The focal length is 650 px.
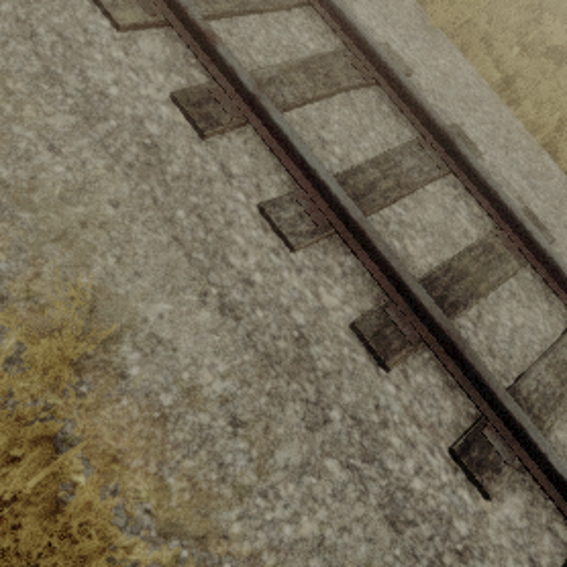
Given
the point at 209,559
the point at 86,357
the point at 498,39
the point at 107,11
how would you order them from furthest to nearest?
the point at 498,39, the point at 107,11, the point at 86,357, the point at 209,559

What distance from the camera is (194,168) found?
171 inches

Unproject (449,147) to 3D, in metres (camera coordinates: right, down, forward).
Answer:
(1.41, -1.13, 5.46)

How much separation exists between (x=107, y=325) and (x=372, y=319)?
1.64 meters

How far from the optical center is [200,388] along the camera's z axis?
367 cm

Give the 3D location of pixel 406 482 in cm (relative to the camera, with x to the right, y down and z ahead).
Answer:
(74, 119, 379)

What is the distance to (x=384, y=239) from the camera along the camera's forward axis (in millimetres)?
4739

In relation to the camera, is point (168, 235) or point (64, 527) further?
point (168, 235)

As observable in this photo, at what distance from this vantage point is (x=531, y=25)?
850 centimetres

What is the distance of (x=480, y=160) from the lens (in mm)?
5838

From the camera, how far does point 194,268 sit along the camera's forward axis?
4087 millimetres

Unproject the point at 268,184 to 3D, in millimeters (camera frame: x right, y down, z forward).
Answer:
(-94, -668, 4520)

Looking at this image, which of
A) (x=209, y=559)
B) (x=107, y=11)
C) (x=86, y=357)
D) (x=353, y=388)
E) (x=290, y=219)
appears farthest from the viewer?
(x=107, y=11)

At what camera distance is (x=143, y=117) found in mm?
4392

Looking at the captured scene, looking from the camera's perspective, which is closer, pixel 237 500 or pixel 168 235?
pixel 237 500

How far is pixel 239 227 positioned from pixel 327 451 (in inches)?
59.7

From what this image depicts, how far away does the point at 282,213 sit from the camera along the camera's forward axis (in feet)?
14.3

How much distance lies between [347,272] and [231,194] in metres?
0.93

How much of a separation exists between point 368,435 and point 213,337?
1096mm

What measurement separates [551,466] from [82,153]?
11.6ft

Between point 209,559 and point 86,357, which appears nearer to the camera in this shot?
point 209,559

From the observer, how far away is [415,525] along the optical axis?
3.71 meters

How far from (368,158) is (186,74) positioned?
4.90 ft
